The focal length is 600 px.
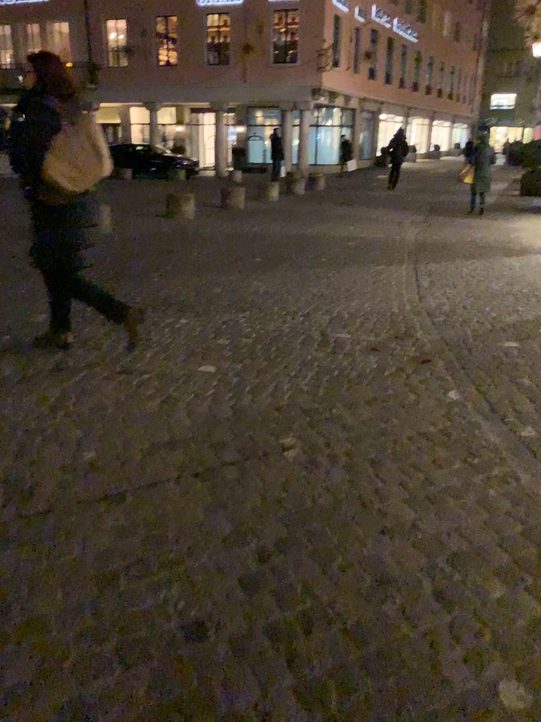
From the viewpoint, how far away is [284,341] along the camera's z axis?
13.0 feet

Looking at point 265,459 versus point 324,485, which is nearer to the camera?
point 324,485

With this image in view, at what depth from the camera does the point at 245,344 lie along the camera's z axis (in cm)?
388

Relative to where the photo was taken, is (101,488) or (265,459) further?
(265,459)

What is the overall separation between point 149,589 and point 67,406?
1.44 metres

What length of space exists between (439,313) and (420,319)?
0.25 meters

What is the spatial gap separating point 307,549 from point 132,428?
1.15 m

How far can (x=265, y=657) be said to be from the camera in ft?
4.97

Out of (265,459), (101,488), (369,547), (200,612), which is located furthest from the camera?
(265,459)

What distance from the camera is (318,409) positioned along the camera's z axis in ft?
9.66

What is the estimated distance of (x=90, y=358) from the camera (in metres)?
3.60

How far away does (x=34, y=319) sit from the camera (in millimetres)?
4398

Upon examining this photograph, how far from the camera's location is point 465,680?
1450mm

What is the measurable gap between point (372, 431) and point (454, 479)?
1.57 ft

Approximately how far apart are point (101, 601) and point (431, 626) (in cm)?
92

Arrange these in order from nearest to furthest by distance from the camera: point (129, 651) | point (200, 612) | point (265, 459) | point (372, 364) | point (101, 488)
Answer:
point (129, 651) < point (200, 612) < point (101, 488) < point (265, 459) < point (372, 364)

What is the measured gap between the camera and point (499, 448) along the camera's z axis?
8.48ft

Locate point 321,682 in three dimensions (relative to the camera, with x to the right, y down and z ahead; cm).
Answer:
(13, 79, 144)

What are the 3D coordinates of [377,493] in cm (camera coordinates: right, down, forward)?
(40, 52, 223)

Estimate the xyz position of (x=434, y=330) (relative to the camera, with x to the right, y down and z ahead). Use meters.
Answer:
(1.17, -0.16, 4.24)

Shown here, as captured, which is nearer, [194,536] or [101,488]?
[194,536]

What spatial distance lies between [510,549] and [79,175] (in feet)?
8.53

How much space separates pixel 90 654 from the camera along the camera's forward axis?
152cm
